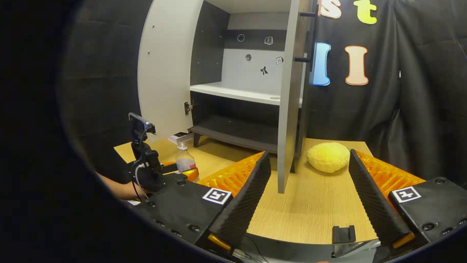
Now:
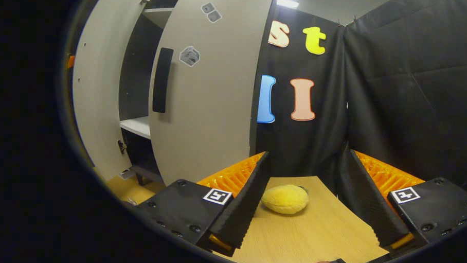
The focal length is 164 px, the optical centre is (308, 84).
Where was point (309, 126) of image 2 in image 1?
[362, 90]
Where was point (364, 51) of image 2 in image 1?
[413, 20]
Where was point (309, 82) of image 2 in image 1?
[362, 49]
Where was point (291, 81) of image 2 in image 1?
[346, 48]
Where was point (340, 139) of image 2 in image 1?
[392, 105]
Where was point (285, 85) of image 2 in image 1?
[339, 52]
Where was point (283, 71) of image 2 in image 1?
[337, 39]
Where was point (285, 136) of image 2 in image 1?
[339, 98]
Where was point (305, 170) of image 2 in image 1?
[356, 134]
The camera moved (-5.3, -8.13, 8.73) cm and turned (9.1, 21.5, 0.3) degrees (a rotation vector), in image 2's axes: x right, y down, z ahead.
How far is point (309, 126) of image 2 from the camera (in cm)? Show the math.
In image 1: (362, 90)
Lens distortion: too large to triangulate
Depth by eye ≈ 104.5 cm
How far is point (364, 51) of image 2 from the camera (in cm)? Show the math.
In image 1: (413, 20)
Lens distortion: too large to triangulate
Depth by eye ≈ 106.0 cm
